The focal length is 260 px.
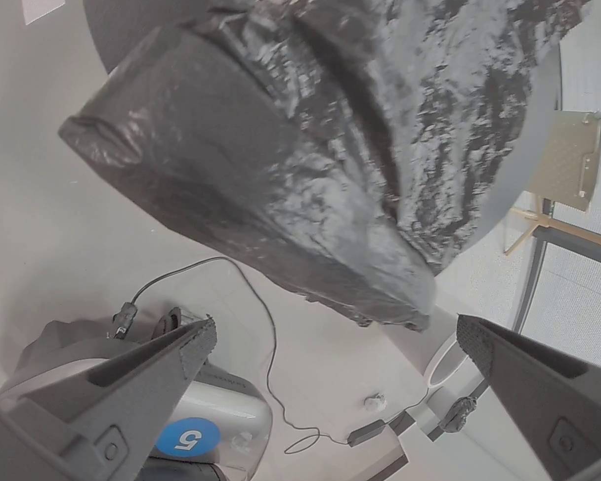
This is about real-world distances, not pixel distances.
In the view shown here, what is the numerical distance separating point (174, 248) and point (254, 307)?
0.737 feet

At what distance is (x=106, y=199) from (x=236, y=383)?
37.6cm

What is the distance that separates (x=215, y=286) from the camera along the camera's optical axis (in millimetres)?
533

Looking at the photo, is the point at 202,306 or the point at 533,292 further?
the point at 533,292

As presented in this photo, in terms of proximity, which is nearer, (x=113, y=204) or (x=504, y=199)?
(x=504, y=199)

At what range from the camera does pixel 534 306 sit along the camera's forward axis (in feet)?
5.230

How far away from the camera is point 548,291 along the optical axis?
4.580ft

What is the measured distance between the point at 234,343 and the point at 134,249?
1.046ft

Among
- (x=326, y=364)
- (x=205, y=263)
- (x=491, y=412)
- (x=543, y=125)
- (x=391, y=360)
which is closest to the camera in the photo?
(x=543, y=125)

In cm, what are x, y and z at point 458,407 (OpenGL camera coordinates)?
(90.3, -106.5, -126.2)

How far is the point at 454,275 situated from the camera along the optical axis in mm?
918

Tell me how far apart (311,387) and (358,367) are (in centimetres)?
18.5

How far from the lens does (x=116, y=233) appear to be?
41.4 cm

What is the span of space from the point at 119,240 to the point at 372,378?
3.224ft

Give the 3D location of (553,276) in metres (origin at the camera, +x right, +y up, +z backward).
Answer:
(1.762, -0.340, -1.301)

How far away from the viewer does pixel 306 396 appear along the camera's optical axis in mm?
831

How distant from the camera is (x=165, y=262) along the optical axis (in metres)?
0.472

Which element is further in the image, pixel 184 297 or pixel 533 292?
pixel 533 292

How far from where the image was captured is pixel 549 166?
666mm

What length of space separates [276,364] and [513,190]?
69.2cm

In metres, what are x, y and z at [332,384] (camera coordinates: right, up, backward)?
(0.099, -0.512, -0.861)

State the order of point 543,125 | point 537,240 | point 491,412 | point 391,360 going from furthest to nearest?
point 491,412, point 537,240, point 391,360, point 543,125

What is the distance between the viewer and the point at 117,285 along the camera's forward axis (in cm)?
45.1
